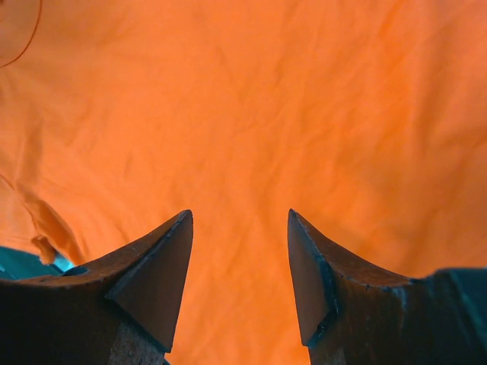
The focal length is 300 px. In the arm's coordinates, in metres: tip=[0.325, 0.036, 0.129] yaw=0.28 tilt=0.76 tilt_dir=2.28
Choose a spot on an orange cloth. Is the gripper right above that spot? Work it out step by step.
Orange cloth: pixel (240, 112)
Where the gripper would land: (294, 177)
Error right in the picture ≈ -0.049 m
Error up in the picture ≈ 0.055 m
Picture right, in the arm's axes = (cos(yaw), sin(yaw)) = (cos(0.28), sin(0.28)) = (0.961, 0.276)
Picture up, in the arm's axes = (-sin(yaw), cos(yaw)) = (-0.276, 0.961)
Move = error right · picture right + error up · picture up = -0.049 · (0.961, 0.276) + 0.055 · (-0.276, 0.961) = (-0.062, 0.039) m
New position = tip + move = (0.325, 0.036) + (-0.062, 0.039) = (0.263, 0.075) m
Distance to move = √((-0.062)² + 0.039²) = 0.073 m
Lined up (within 0.02 m)? 0.073 ≥ 0.02, so no
